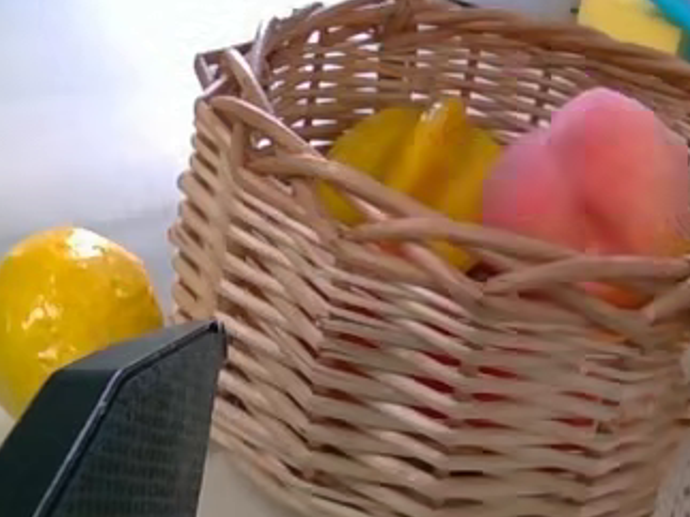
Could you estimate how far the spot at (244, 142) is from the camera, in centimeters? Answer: about 21 cm
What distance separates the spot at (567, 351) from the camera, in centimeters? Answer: about 18 cm
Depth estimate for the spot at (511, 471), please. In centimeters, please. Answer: about 20 cm
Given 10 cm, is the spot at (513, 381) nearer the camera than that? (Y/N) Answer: N
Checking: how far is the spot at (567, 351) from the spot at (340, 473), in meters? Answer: about 0.07 m
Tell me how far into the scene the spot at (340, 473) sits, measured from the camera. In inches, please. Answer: about 8 in
